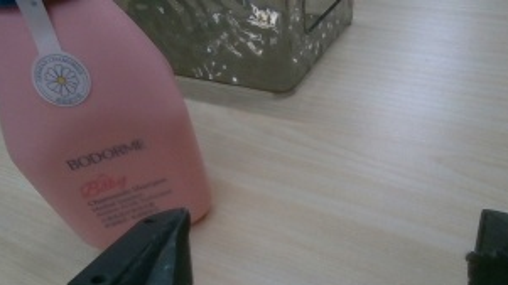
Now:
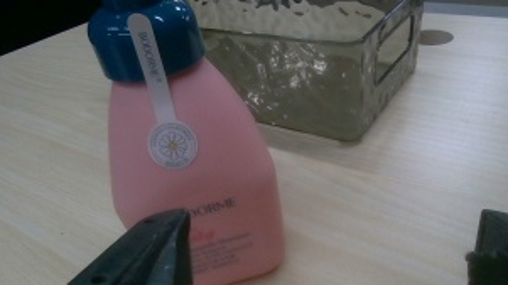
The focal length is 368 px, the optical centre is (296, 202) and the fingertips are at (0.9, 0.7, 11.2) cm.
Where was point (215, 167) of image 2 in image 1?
[114, 105]
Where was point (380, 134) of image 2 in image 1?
[314, 84]
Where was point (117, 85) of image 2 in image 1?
out of view
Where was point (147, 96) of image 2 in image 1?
[24, 23]
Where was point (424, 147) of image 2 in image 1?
[359, 96]
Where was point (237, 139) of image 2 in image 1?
[136, 74]
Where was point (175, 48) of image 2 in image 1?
out of view
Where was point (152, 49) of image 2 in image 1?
out of view
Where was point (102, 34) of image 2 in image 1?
out of view
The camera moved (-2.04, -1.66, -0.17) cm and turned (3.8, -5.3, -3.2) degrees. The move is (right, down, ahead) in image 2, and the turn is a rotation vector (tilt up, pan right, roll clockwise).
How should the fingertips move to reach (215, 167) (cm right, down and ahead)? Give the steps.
Match in image 1: (114, 105)
Lens distortion: small
With the camera's turn undone = (114, 105) rotated by (-3.8, 5.3, 3.2) degrees = (162, 125)
Parallax in x = 162 - 215 = -53 px
Pixels from centre = 162 - 296 = -134 px
Depth = (focal length × move right - pixels from centre × move ahead) / parallax = (368 × (-2.04) - (-134) × (-0.17)) / (-53) = (-750.72 - 22.78) / (-53) = -773.5 / (-53) = 14.6 cm
Right of the camera = (x - centre x) × depth / focal length = (215 - 296) × 14.6 / 368 = -3.2 cm
Down from the camera = (y - centre y) × depth / focal length = (167 - 202) × 14.6 / 368 = -1.4 cm
From the fingertips = (right, down, depth) - fingertips = (-3.2, -1.4, 14.6) - (0.9, 0.7, 11.2) = (-4.1, -2.1, 3.4) cm
Between the fingers? no
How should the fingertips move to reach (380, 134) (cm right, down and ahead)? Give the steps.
Match in image 1: (314, 84)
Lens distortion: small
With the camera's turn undone = (314, 84) rotated by (-3.8, 5.3, 3.2) degrees = (354, 112)
Parallax in x = 354 - 380 = -26 px
Pixels from centre = 354 - 296 = 58 px
Depth = (focal length × move right - pixels from centre × move ahead) / parallax = (368 × (-2.04) - 58 × (-0.17)) / (-26) = (-750.72 - (-9.86)) / (-26) = -740.86 / (-26) = 28.5 cm
Right of the camera = (x - centre x) × depth / focal length = (380 - 296) × 28.5 / 368 = 6.5 cm
Down from the camera = (y - centre y) × depth / focal length = (134 - 202) × 28.5 / 368 = -5.3 cm
From the fingertips = (right, down, depth) - fingertips = (6.5, -5.3, 28.5) - (0.9, 0.7, 11.2) = (5.6, -6.0, 17.3) cm
Between the fingers? no
